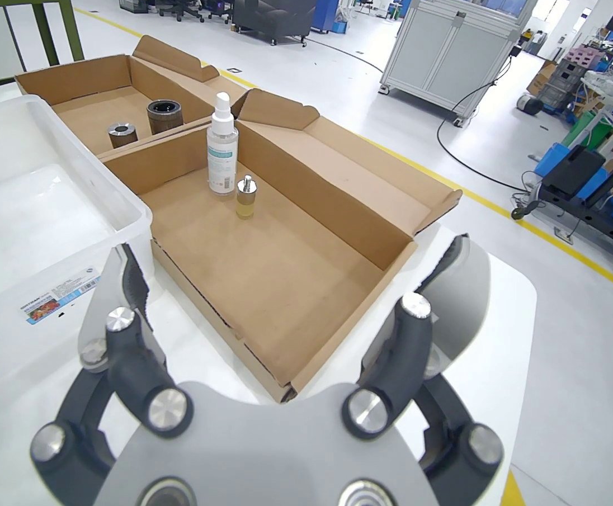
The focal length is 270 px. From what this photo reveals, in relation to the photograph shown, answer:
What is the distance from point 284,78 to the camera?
94.99 inches

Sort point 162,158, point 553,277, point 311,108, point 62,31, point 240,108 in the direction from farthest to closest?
1. point 62,31
2. point 553,277
3. point 311,108
4. point 240,108
5. point 162,158

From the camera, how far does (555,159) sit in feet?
6.706

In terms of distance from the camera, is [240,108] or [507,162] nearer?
[240,108]

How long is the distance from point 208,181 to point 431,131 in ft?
8.142

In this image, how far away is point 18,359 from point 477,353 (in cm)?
46.9

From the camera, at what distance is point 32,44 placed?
6.002 feet

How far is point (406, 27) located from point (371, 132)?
1.285 meters

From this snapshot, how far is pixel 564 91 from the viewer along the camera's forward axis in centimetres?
342.1

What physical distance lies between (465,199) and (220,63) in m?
2.441

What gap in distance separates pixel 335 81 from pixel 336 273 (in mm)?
2951

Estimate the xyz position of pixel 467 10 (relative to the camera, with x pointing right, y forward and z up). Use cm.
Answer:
(138.9, 205.2, 204.0)

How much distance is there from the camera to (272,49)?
296.6 cm

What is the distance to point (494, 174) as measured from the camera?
6.732ft

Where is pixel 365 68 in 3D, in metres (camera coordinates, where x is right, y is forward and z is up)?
(0.761, 3.236, 2.360)

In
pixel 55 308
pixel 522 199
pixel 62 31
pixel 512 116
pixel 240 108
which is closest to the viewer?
pixel 55 308

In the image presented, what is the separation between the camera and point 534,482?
32.59 inches

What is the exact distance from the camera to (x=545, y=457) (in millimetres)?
878

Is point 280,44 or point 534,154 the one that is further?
point 280,44

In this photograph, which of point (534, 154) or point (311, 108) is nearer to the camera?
point (311, 108)

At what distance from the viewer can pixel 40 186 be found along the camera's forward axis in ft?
1.067

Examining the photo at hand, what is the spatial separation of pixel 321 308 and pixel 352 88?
2936 millimetres

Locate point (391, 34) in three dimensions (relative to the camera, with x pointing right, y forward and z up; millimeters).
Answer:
(1815, 5196, 4565)
